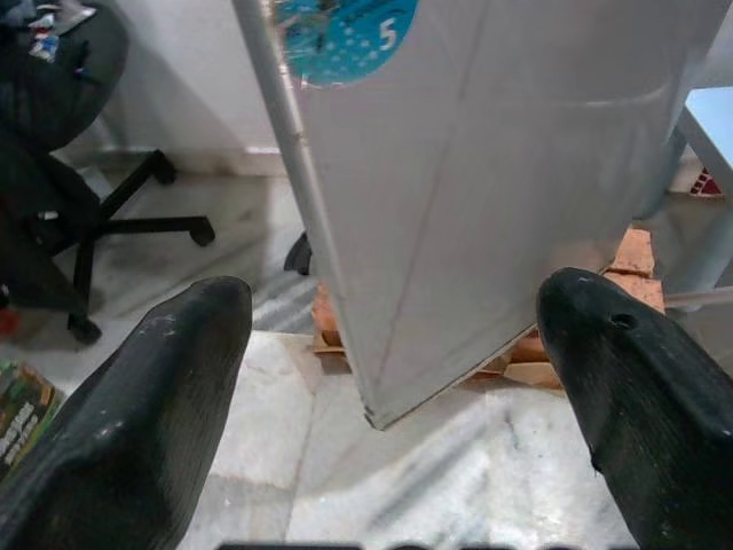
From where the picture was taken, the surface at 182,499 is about 7 cm away.
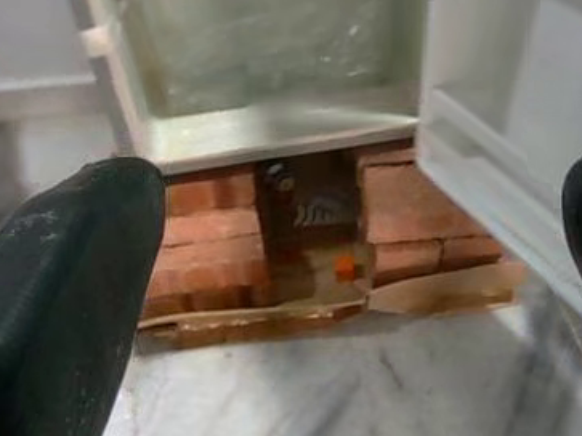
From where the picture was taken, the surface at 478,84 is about 69 cm away.
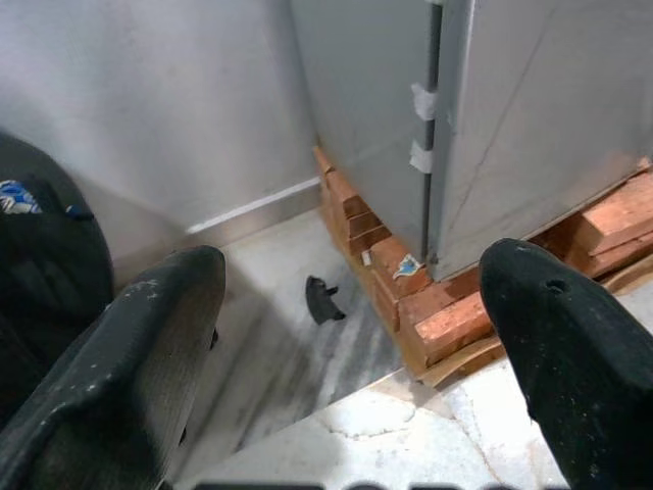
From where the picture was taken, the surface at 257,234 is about 106 cm away.
